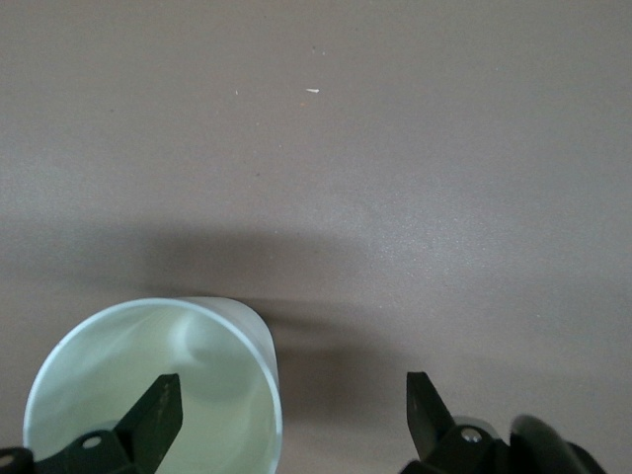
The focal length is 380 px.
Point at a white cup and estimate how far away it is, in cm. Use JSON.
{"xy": [213, 341], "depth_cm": 18.9}
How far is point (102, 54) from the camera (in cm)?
19.3
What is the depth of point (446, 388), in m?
0.19
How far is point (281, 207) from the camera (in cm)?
19.1
